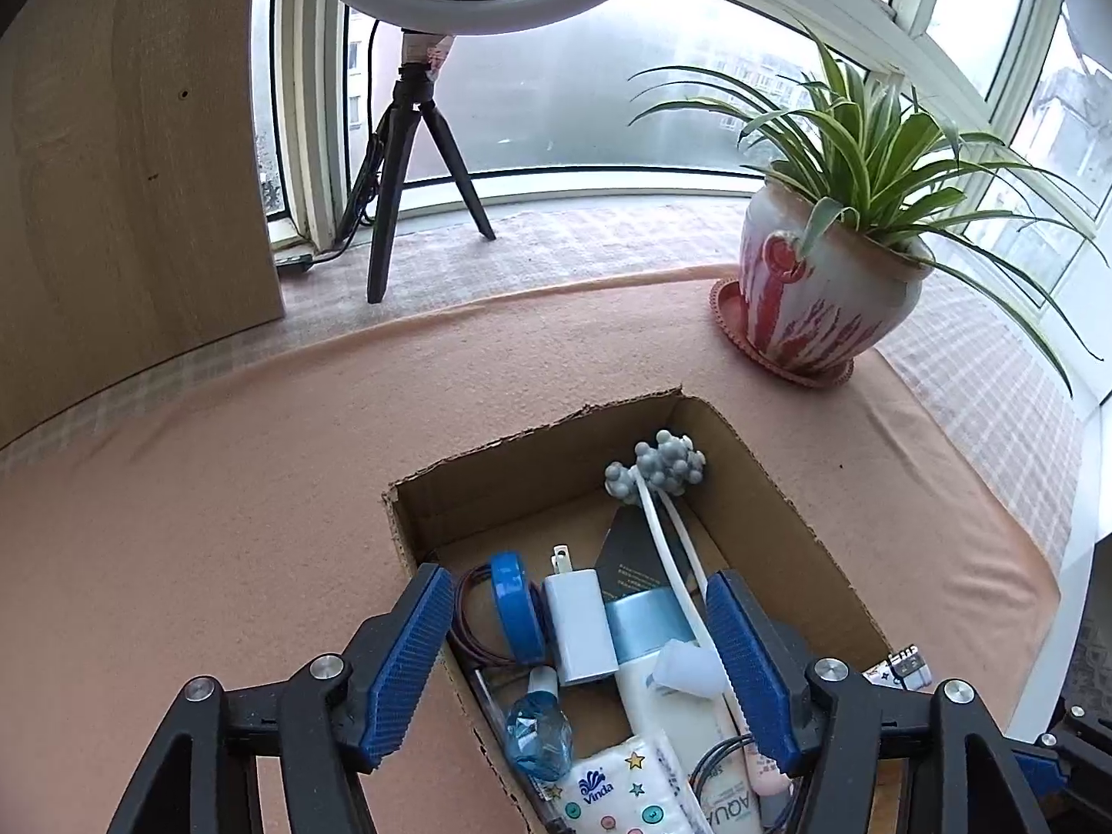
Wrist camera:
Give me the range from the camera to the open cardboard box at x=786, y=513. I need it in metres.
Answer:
The depth is 0.214 metres.
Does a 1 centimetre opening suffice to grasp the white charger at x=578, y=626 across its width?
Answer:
no
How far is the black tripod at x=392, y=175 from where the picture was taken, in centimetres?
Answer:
Approximately 29.7 centimetres.
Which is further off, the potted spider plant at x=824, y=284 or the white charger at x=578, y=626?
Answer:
That's the potted spider plant.
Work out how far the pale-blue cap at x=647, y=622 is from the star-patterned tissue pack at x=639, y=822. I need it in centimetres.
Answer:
About 8.8 centimetres apart.
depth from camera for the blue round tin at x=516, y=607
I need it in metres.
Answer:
Maybe 0.178 metres.
